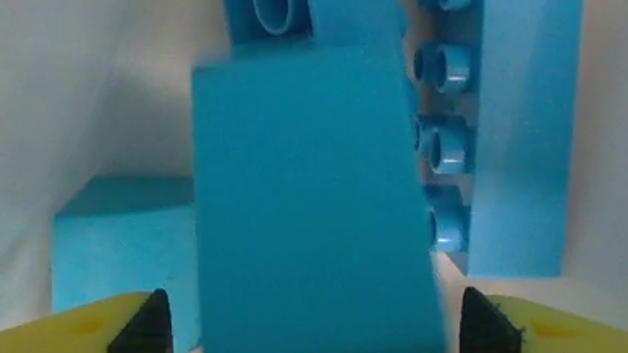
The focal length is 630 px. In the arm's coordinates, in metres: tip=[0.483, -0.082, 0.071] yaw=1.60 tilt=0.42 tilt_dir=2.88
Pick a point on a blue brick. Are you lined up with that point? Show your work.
Blue brick: pixel (308, 225)
Going straight down, the gripper lands at: (315, 326)
Error right in the image ~ -0.001 m
Error up in the image ~ 0.018 m
Image right, in the arm's axes = (cos(yaw), sin(yaw)) = (cos(1.60), sin(1.60)) = (-0.029, 1.000)
Image up, in the arm's axes = (-sin(yaw), cos(yaw)) = (-1.000, -0.029)
Move = error right * image right + error up * image up = -0.001 * (-0.029, 1.000) + 0.018 * (-1.000, -0.029) = (-0.018, -0.002) m
Target = tip + move = (0.483, -0.082) + (-0.018, -0.002) = (0.465, -0.084) m
Length of the move = sqrt((-0.018)**2 + (-0.002)**2) = 0.018 m
Lined up (within 0.02 m)? 0.018 < 0.02, so yes
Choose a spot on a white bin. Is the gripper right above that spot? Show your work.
White bin: pixel (0, 31)
Going straight down, the gripper lands at: (315, 326)
Error right in the image ~ -0.039 m
Error up in the image ~ 0.043 m
Image right, in the arm's axes = (cos(yaw), sin(yaw)) = (cos(1.60), sin(1.60)) = (-0.029, 1.000)
Image up, in the arm's axes = (-sin(yaw), cos(yaw)) = (-1.000, -0.029)
Move = error right * image right + error up * image up = -0.039 * (-0.029, 1.000) + 0.043 * (-1.000, -0.029) = (-0.042, -0.040) m
Target = tip + move = (0.483, -0.082) + (-0.042, -0.040) = (0.441, -0.122) m
Length of the move = sqrt((-0.042)**2 + (-0.040)**2) = 0.058 m
Lined up (within 0.02 m)? 0.058 >= 0.02, so no
